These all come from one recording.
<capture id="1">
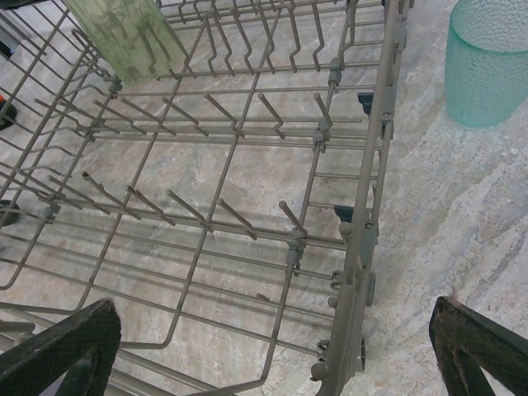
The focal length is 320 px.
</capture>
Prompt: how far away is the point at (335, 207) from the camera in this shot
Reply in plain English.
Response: In camera coordinates, the point at (335, 207) has a depth of 6.7 inches.

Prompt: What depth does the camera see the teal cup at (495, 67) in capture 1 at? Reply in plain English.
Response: The teal cup at (495, 67) in capture 1 appears at a camera distance of 8.6 inches.

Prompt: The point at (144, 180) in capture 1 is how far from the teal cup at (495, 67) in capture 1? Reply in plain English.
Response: The straight-line distance between the teal cup at (495, 67) in capture 1 and the point at (144, 180) in capture 1 is 14.3 inches.

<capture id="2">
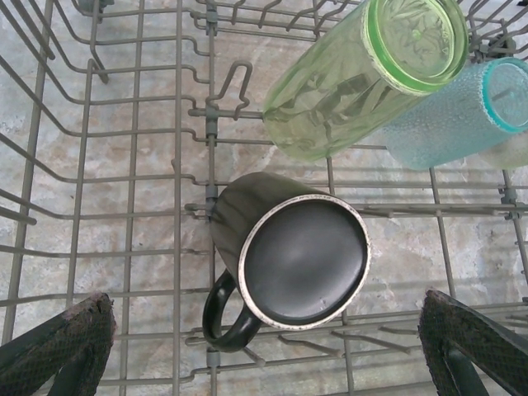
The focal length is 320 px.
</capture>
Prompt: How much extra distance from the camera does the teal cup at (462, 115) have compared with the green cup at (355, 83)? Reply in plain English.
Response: The extra depth of the teal cup at (462, 115) over the green cup at (355, 83) is 2.1 inches.

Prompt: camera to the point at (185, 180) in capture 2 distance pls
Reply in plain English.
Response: Along the camera's viewing axis, the point at (185, 180) in capture 2 is 12.0 inches out.

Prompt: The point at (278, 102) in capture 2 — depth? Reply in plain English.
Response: The point at (278, 102) in capture 2 is at a depth of 9.9 inches.

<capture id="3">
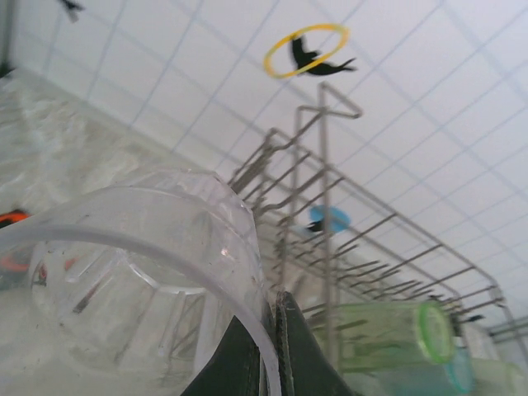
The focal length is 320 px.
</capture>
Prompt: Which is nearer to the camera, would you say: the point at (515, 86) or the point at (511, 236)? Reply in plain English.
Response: For the point at (515, 86) versus the point at (511, 236), closer to the camera is the point at (515, 86).

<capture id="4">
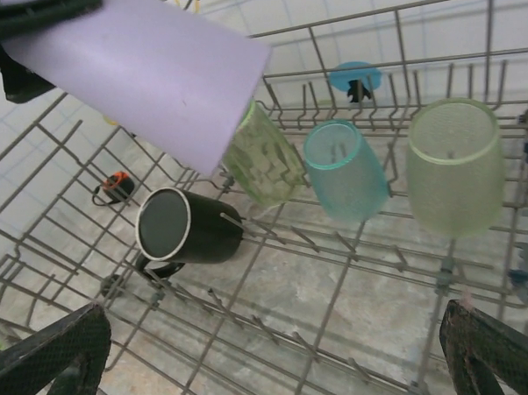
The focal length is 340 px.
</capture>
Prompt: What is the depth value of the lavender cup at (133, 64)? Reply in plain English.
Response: Relative to the camera, the lavender cup at (133, 64) sits at a depth of 6.5 inches.

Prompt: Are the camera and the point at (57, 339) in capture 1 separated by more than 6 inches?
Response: no

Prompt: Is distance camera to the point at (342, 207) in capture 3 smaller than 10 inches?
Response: no

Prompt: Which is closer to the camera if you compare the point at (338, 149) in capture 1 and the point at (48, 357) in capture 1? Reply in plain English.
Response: For the point at (338, 149) in capture 1 versus the point at (48, 357) in capture 1, closer to the camera is the point at (48, 357) in capture 1.

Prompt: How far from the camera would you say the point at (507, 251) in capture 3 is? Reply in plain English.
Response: As far as I can tell, the point at (507, 251) in capture 3 is 25.3 inches from the camera.

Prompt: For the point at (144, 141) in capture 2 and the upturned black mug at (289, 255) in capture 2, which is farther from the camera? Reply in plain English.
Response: When the point at (144, 141) in capture 2 and the upturned black mug at (289, 255) in capture 2 are compared by camera distance, the farther is the point at (144, 141) in capture 2.

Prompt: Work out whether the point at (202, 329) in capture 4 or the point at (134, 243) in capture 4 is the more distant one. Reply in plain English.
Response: Between the point at (202, 329) in capture 4 and the point at (134, 243) in capture 4, the object deeper in the scene is the point at (134, 243) in capture 4.

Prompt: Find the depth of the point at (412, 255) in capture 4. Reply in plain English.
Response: In camera coordinates, the point at (412, 255) in capture 4 has a depth of 14.1 inches.

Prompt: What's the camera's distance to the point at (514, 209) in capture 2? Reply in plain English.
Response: The distance from the camera to the point at (514, 209) in capture 2 is 12.6 inches.

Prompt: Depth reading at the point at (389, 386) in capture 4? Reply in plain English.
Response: The camera is separated from the point at (389, 386) in capture 4 by 11.4 inches.

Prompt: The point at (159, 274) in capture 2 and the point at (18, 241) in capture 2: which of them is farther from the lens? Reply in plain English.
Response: Between the point at (159, 274) in capture 2 and the point at (18, 241) in capture 2, the greater distance from the camera belongs to the point at (159, 274) in capture 2.

